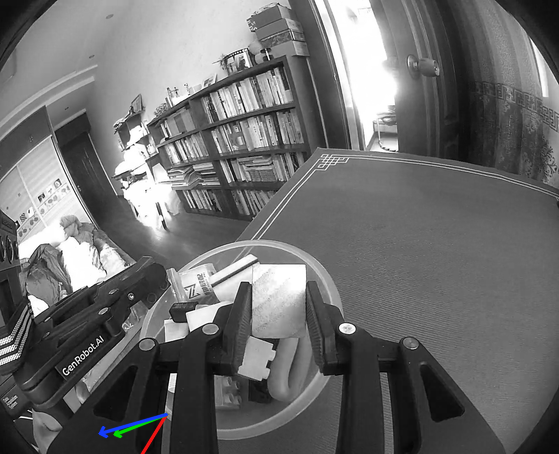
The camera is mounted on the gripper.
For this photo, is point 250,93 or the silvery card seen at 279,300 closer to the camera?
The silvery card seen at 279,300

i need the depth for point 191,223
Approx. 2.01 m

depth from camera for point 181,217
Approx. 2.19 m

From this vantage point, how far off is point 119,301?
Approx. 0.10 m

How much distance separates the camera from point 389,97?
Approx. 2.15 m

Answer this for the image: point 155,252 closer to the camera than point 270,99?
Nope

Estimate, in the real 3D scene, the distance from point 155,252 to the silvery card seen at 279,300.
Approx. 2.04 m

